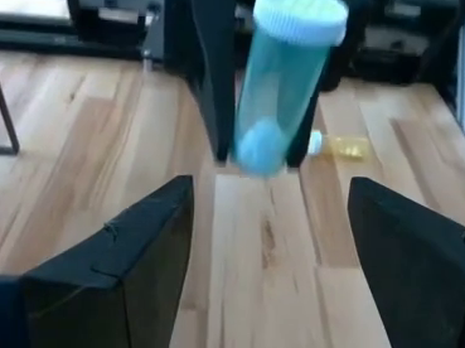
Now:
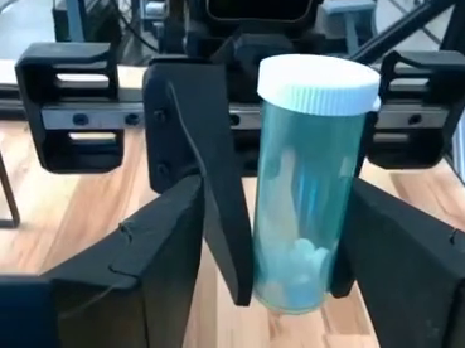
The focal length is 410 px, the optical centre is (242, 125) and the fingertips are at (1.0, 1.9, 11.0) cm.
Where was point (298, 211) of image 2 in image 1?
[275, 100]
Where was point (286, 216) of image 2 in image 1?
[265, 102]
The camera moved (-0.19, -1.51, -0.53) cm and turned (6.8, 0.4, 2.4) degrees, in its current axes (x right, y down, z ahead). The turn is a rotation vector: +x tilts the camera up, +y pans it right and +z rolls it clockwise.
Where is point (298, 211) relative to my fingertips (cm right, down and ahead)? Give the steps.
In image 1: (275, 100)
Lens distortion: small
With the camera's turn undone = (275, 100) rotated by (-6.8, -0.4, -2.4) degrees = (272, 147)
Parallax in y = 147 - 211 = -64 px
Pixels from centre = 147 - 125 = 22 px
Depth = (focal length * move down - pixels from centre * move ahead) / parallax = (410 * (-1.51) - 22 * (-0.53)) / (-64) = (-619.1 - (-11.66)) / (-64) = -607.44 / (-64) = 9.5 cm
Right of the camera = (x - centre x) * depth / focal length = (298 - 242) * 9.5 / 410 = 1.3 cm
Down from the camera = (y - centre y) * depth / focal length = (211 - 125) * 9.5 / 410 = 2.0 cm
Offset = (right, down, depth) - fingertips = (1.3, 2.0, 9.5) - (1.0, 1.9, 11.0) = (0.3, 0.1, -1.5) cm
Would the fingertips close on that exact spot? yes
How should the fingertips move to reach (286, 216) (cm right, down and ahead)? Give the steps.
In image 1: (265, 102)
Lens distortion: small
With the camera's turn undone = (265, 102) rotated by (-6.8, -0.4, -2.4) degrees = (262, 150)
Parallax in y = 150 - 216 = -66 px
Pixels from centre = 150 - 125 = 25 px
Depth = (focal length * move down - pixels from centre * move ahead) / parallax = (410 * (-1.51) - 25 * (-0.53)) / (-66) = (-619.1 - (-13.25)) / (-66) = -605.85 / (-66) = 9.2 cm
Right of the camera = (x - centre x) * depth / focal length = (286 - 242) * 9.2 / 410 = 1.0 cm
Down from the camera = (y - centre y) * depth / focal length = (216 - 125) * 9.2 / 410 = 2.0 cm
Offset = (right, down, depth) - fingertips = (1.0, 2.0, 9.2) - (1.0, 1.9, 11.0) = (0.0, 0.1, -1.8) cm
Would the fingertips close on that exact spot? yes
